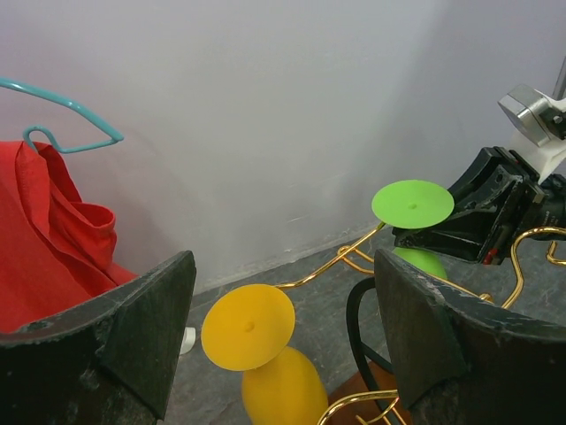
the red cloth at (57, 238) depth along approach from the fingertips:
116 millimetres
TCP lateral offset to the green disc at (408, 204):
right: 117 millimetres
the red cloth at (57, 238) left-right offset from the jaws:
left: 224 millimetres
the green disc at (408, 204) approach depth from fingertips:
133 millimetres
